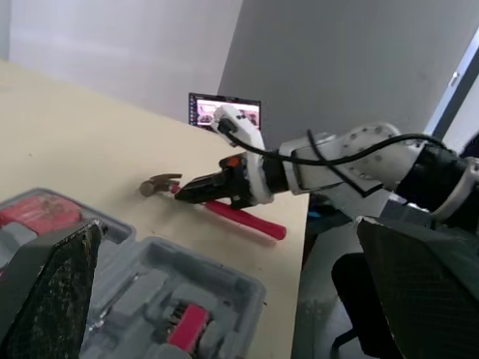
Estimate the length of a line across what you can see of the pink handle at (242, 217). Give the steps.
Physical size ≈ 9.9 cm
Opposite edges: (206, 203), (286, 235)
Size in the image = √((286 - 206)² + (235 - 203)²) = 86 px
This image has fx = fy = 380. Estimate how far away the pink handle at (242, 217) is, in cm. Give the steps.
Distance = focal length · physical size / size in the image = 380 · 9.9 / 86 = 43.7 cm
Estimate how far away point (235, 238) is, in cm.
41.6
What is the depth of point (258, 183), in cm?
40.8
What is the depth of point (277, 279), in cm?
36.6
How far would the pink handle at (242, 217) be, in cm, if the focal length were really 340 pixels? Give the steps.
Distance = focal length · physical size / size in the image = 340 · 9.9 / 86 = 39.1 cm
